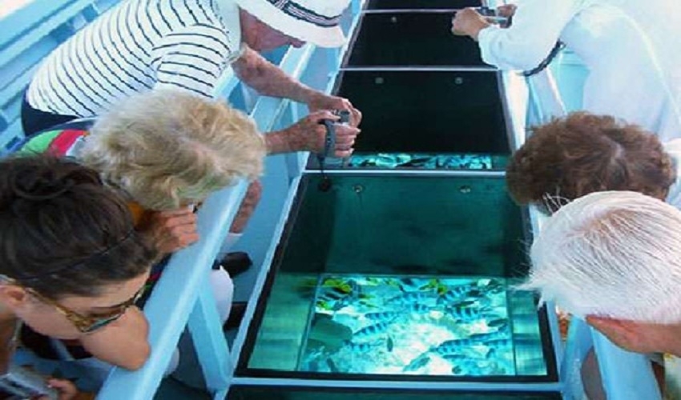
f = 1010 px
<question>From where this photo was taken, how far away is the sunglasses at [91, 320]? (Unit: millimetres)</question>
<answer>Approximately 1321 millimetres</answer>
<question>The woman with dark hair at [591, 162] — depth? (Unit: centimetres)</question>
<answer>Approximately 145.9 centimetres</answer>
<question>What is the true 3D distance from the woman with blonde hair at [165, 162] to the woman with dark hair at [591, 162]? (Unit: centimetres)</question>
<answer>Approximately 61.4 centimetres</answer>
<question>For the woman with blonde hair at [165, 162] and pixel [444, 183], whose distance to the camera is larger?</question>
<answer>Pixel [444, 183]</answer>
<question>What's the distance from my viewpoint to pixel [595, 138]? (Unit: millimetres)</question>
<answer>Approximately 1477 millimetres</answer>
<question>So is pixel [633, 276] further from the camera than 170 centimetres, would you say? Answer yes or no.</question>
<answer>No</answer>
